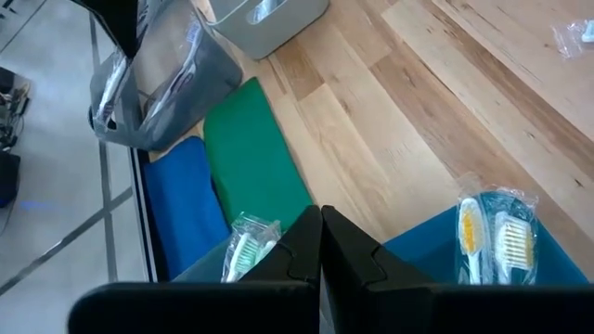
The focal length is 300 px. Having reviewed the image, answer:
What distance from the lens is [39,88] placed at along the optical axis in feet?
10.445

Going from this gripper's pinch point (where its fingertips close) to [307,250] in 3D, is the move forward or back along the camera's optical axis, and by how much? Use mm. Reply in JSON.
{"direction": "back", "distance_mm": 39}

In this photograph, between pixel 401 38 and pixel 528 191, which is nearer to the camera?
pixel 528 191

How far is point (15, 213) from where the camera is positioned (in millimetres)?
2581

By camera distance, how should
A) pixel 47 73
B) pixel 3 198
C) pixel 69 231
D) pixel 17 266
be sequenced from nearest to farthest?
pixel 69 231 < pixel 17 266 < pixel 3 198 < pixel 47 73

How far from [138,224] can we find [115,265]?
5.518ft

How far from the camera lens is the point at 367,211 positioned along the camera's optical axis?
273 mm

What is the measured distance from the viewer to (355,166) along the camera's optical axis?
292 mm

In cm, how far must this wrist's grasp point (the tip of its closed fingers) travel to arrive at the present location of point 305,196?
19.5

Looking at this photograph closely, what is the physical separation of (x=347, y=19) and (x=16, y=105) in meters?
4.245

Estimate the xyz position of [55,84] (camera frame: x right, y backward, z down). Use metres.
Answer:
(-2.469, -3.007, -0.859)

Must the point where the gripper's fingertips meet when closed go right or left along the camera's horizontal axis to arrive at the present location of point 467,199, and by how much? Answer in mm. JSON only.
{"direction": "right", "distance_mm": 87}

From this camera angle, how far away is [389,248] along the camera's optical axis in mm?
190

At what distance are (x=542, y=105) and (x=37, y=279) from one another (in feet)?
9.494

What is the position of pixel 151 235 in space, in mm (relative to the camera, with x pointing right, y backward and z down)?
(-186, -377, 83)

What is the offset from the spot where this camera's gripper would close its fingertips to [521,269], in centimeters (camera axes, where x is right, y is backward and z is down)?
(11.1, -5.3, 3.6)

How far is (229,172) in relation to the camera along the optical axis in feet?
1.186

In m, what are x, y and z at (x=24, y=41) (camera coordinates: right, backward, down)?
(-3.568, -3.870, -1.670)

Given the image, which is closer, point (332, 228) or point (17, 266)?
point (332, 228)

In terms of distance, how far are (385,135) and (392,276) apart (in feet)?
0.789

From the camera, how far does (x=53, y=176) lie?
8.042 ft

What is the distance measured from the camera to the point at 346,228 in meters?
0.084

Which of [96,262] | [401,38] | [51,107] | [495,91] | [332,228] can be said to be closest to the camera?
[332,228]

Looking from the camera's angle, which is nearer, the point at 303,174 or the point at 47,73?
the point at 303,174

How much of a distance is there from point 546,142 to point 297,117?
225mm

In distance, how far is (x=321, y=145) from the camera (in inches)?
12.45

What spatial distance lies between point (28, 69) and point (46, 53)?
0.363 m
